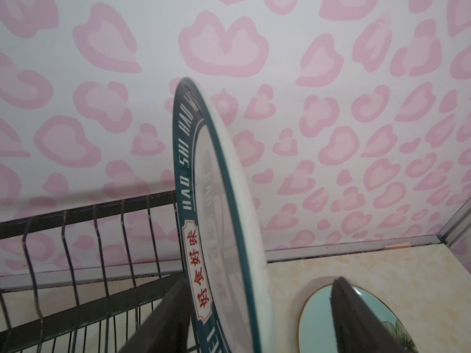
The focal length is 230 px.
Operator check: the dish rack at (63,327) left or right of TCP?
=> left
How far does the TCP still need to travel forward to reach the level of the dish rack? Use centimetres. Round it.
=> 12 centimeters
Vertical offset of the dish rack w.r.t. gripper axis, tool frame. Use centimetres. Round it.
=> 24 centimeters down
